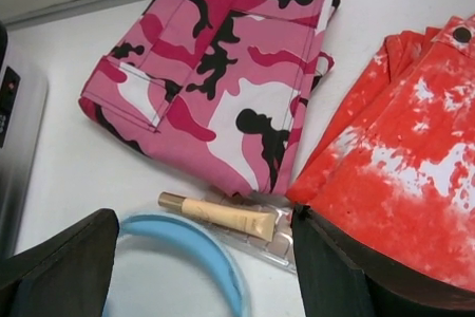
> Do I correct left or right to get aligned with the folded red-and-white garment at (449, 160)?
Right.
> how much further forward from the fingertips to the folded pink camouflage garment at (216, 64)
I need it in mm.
325 millimeters.
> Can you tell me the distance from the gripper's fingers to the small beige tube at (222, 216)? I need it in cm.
27.6 centimeters.
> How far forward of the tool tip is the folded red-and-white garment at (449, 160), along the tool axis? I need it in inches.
6.4 inches.
